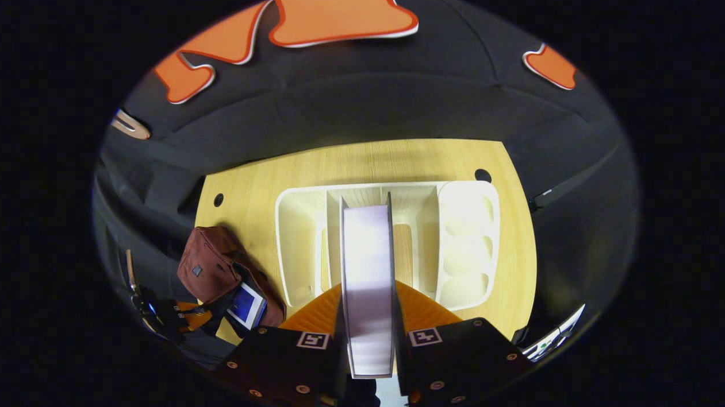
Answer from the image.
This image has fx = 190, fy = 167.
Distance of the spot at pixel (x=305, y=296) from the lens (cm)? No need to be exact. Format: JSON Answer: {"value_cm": 34}
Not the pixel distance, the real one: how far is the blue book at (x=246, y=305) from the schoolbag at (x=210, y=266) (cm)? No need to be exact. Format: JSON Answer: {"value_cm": 15}
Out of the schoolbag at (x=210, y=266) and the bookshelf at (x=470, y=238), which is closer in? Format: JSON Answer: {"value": "bookshelf"}
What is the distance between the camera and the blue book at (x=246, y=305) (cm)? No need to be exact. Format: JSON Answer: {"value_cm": 34}
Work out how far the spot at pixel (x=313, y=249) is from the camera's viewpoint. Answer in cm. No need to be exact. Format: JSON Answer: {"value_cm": 40}
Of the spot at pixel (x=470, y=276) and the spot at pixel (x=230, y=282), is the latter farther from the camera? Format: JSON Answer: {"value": true}
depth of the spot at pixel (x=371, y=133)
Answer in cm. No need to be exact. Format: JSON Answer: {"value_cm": 37}
